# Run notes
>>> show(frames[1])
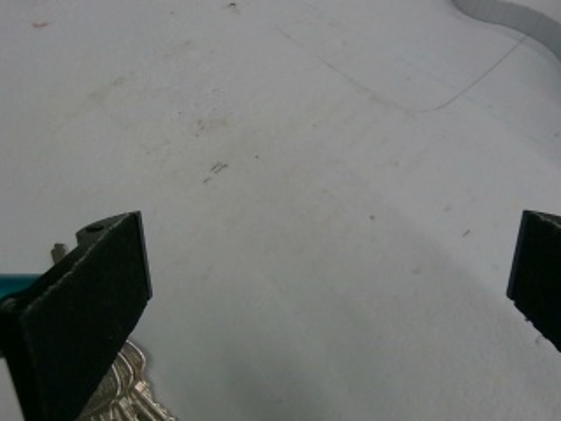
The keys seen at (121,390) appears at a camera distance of 15.0 cm.
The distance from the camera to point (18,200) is 19.8 cm.
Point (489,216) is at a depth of 18.5 cm.
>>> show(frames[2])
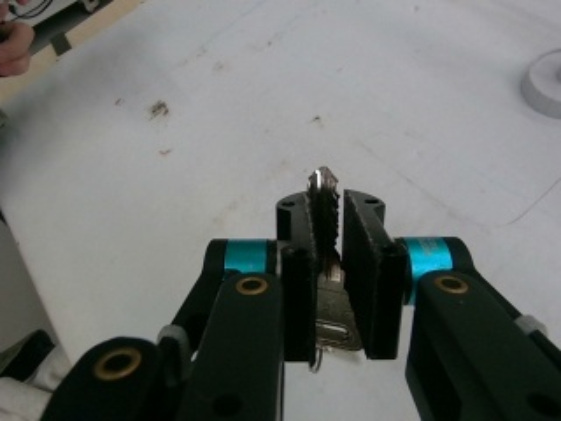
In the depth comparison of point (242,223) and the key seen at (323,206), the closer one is the key seen at (323,206).
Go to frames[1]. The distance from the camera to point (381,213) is 18.8 cm.
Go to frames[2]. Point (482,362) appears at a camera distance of 5.2 cm.
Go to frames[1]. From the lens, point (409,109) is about 22.1 cm away.
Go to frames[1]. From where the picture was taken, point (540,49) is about 24.2 cm away.
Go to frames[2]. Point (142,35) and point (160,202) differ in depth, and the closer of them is point (160,202).
